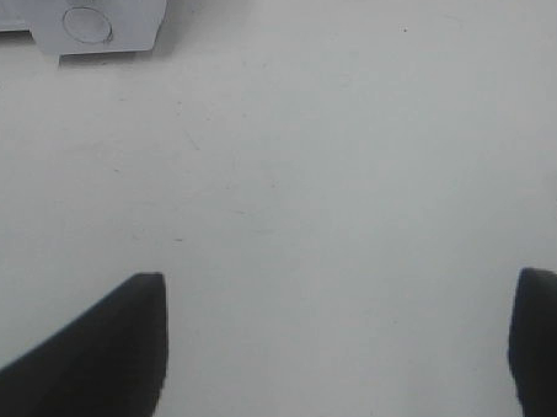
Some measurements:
Does reaching the round button at (86, 25) mean moving the hand left or right?
Left
In gripper-forward terms, how far away is the round button at (86, 25) from the tips? A rough figure will do.
40 centimetres
